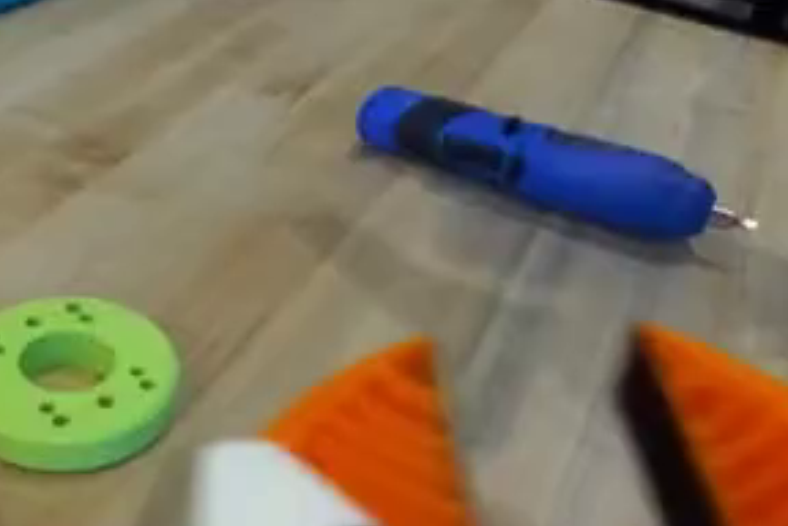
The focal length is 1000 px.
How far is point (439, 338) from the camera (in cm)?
46.9
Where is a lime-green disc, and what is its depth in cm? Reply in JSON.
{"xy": [67, 365], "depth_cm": 41.8}
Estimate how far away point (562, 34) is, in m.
0.807
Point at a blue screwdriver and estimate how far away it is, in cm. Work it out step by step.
Pixel: (584, 176)
Endpoints: (359, 113), (756, 227)
Size in the image = √((756 − 359)² + (227 − 113)²) = 413 px
Real size ≈ 24.1 cm
Distance = focal length × real size ÷ size in the image = 1000 × 24.1 ÷ 413 = 58.4 cm
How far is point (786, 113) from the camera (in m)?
0.731
